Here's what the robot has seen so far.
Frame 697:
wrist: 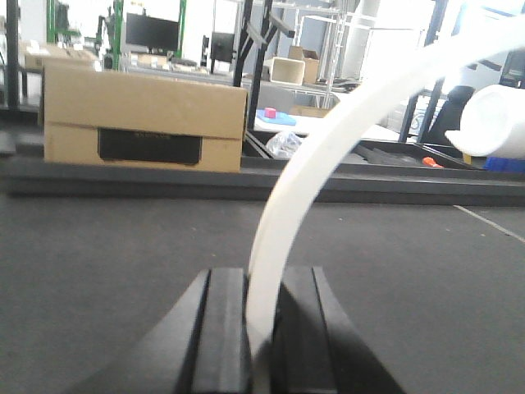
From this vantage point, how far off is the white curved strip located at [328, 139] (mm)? around 91 mm
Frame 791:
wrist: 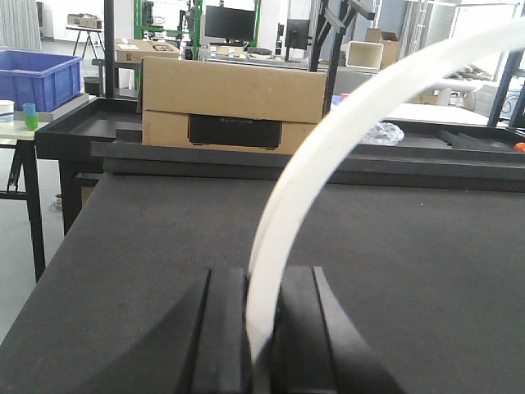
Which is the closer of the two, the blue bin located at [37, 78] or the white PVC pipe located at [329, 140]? the white PVC pipe
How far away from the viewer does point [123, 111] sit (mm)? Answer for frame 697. around 923 mm
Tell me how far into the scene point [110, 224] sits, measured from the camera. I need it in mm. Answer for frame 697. around 838 mm
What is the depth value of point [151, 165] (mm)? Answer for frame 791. around 1004 mm
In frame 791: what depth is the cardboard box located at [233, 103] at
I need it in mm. around 998 mm
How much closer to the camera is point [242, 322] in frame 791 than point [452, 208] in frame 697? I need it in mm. 1165 mm
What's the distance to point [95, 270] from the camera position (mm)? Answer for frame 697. around 680 mm
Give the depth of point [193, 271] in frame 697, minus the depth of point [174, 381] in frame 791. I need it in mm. 647 mm
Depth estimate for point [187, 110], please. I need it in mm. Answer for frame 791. around 987 mm
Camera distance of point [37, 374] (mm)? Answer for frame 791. around 462 mm
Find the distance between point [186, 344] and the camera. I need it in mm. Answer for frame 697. around 79 mm
